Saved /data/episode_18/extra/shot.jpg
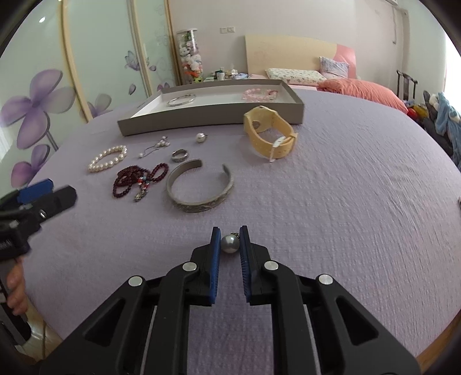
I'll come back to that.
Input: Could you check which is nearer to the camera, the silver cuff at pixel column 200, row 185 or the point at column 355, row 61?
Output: silver cuff at pixel column 200, row 185
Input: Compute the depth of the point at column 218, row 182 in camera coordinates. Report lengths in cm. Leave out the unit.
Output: 17.5
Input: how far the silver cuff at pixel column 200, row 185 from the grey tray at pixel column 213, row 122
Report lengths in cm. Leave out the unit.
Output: 13.5
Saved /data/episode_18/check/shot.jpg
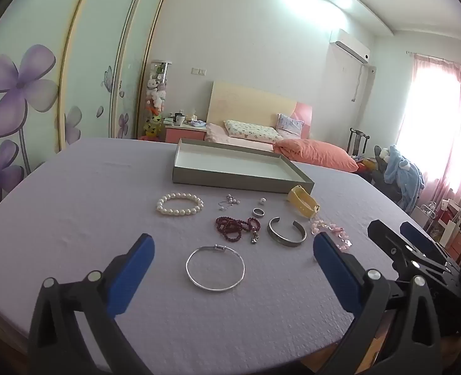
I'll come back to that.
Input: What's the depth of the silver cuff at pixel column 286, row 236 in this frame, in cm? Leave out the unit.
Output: 29.7
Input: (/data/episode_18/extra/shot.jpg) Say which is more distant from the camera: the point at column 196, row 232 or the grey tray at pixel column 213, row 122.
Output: grey tray at pixel column 213, row 122
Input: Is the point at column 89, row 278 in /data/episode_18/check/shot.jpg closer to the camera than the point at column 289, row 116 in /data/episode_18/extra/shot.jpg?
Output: yes
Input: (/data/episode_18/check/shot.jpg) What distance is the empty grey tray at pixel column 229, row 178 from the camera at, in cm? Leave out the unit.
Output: 38.7
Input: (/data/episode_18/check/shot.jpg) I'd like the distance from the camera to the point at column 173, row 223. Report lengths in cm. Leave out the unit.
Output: 26.9
